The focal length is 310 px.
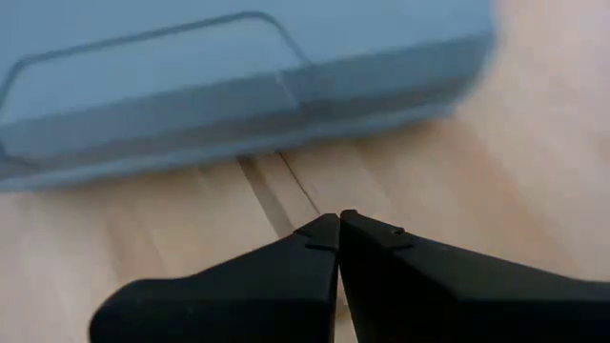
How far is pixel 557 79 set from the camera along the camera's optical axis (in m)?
0.125

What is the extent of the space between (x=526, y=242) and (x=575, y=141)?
0.147 ft

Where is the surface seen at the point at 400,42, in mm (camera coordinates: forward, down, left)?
(78, -33, -24)

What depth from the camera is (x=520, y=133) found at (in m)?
0.121

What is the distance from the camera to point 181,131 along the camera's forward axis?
0.099 m

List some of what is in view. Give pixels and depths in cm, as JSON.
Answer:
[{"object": "case", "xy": [238, 76], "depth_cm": 9.0}]

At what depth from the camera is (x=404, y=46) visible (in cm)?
7.7

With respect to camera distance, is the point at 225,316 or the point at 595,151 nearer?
the point at 225,316

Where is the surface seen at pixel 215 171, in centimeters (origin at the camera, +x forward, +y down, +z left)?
(12.9, 0.0, 3.8)

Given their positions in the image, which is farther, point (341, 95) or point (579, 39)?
point (579, 39)

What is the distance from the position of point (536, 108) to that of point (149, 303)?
0.480 feet

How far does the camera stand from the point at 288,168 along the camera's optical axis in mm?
127

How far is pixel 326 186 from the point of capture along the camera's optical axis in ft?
0.405

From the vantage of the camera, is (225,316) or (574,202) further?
(574,202)

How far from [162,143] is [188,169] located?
0.029 meters

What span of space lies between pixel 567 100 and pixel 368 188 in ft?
0.286

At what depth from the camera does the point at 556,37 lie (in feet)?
0.423

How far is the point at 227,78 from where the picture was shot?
3.54 inches
